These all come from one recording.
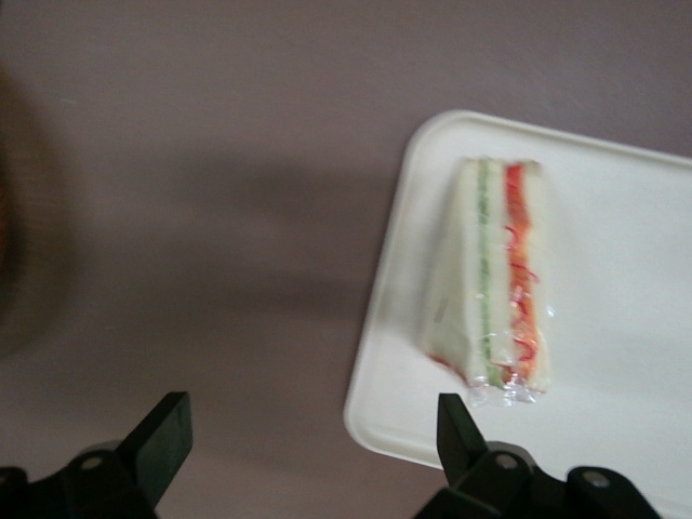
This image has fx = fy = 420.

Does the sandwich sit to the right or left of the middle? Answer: right
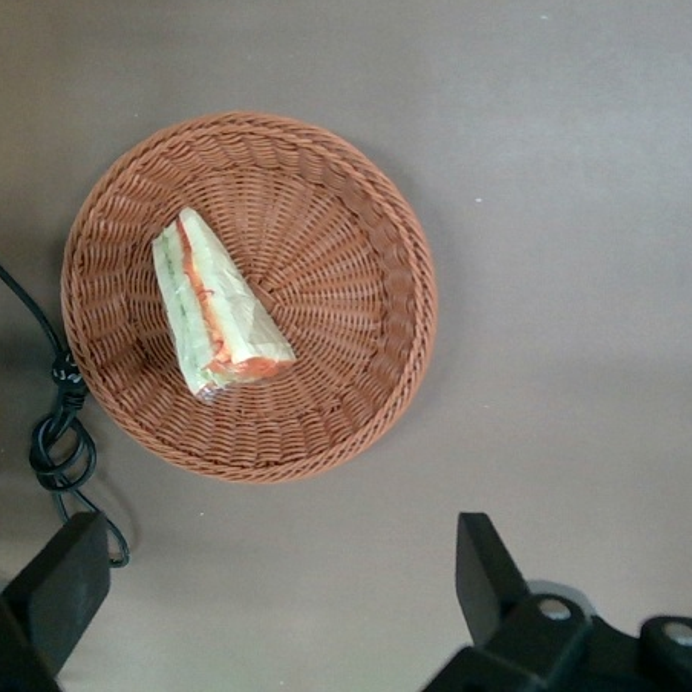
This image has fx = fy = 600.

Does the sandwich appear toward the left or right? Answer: left
